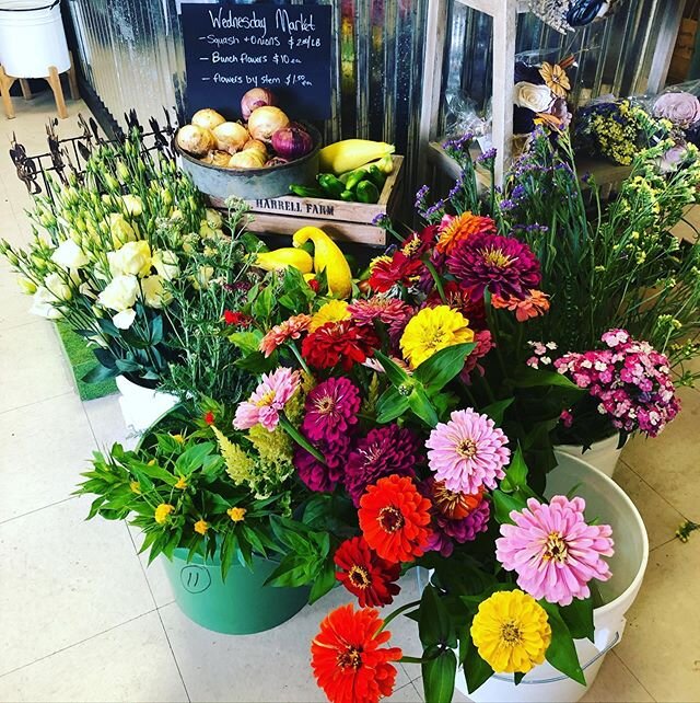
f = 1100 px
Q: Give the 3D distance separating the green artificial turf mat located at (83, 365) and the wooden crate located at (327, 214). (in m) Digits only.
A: 0.62
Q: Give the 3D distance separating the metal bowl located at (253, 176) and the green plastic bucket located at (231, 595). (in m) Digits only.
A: 0.83
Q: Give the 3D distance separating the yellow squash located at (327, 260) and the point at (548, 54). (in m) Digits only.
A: 0.66
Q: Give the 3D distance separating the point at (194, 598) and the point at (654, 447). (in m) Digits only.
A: 1.01
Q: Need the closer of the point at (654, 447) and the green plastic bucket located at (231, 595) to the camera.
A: green plastic bucket located at (231, 595)
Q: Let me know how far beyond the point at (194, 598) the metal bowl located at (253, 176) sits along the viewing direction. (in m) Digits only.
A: 0.30
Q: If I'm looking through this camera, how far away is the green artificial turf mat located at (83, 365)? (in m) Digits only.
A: 2.36
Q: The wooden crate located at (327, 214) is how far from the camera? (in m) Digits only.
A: 2.24
